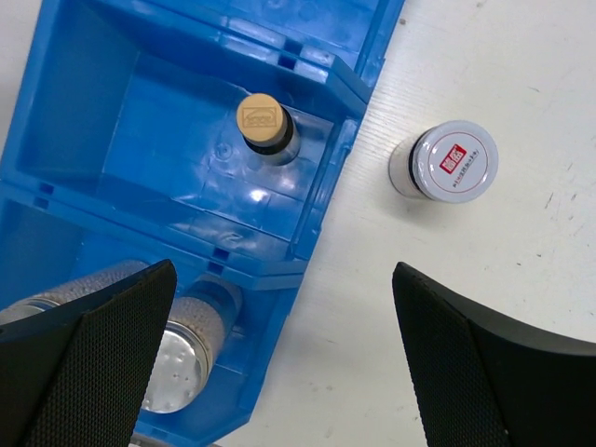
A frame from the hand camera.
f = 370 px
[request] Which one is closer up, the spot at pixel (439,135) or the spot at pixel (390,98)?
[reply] The spot at pixel (439,135)
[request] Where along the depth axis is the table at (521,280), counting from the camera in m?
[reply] 0.371 m
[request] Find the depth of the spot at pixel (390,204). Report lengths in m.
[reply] 0.365 m
